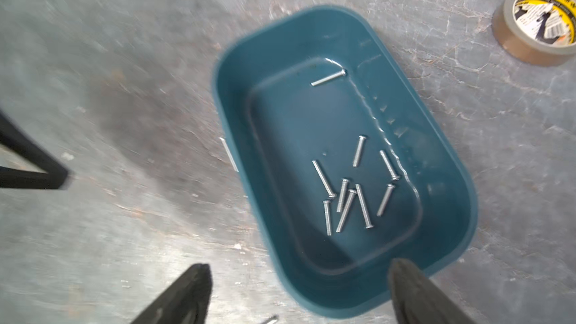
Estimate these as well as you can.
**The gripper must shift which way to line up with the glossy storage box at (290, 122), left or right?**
It's left for the glossy storage box at (290, 122).

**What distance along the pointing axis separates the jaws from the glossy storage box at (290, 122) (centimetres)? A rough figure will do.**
19 cm in the pointing direction.

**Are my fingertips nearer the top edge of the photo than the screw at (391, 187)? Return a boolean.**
False.

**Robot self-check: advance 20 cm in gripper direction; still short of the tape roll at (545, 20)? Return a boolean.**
true

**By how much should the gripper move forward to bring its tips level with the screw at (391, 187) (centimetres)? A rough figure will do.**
Around 14 cm forward.

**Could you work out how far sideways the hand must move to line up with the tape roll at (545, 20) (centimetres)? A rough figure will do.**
From here, 30 cm to the right.

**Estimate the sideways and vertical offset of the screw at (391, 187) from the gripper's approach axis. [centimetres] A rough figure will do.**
It's 9 cm to the right and 5 cm down.

